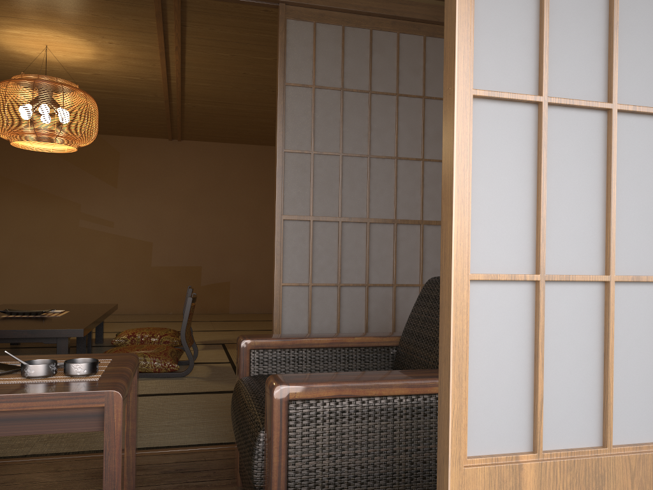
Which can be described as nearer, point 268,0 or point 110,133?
point 268,0

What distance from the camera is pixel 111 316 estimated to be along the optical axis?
7.60 meters

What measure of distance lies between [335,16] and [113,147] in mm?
6147

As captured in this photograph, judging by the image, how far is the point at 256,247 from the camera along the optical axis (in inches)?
330

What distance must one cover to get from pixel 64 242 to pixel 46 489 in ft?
21.0

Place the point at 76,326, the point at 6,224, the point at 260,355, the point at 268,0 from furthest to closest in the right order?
the point at 6,224 > the point at 76,326 > the point at 268,0 > the point at 260,355

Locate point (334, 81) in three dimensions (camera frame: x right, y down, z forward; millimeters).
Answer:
(46, -1016, 3298)

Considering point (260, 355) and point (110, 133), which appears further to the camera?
point (110, 133)

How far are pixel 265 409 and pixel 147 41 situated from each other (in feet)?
12.7

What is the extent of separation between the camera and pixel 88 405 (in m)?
1.31

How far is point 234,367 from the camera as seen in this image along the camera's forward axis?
13.9 ft

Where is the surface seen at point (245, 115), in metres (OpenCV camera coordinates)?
(-0.95, -1.66, 6.65)

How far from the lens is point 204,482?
2.05 metres

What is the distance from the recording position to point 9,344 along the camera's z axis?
510 cm

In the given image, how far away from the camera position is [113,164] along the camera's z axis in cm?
789

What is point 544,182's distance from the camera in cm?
91

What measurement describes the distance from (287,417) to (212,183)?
285 inches

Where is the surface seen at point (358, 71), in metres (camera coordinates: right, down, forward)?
(0.19, -1.09, 3.34)

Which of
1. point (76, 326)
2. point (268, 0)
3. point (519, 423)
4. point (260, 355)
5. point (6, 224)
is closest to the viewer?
point (260, 355)

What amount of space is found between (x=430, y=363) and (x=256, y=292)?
6.71 m

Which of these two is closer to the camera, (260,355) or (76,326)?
(260,355)

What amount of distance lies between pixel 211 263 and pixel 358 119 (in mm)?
5190

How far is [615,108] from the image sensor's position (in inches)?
37.1
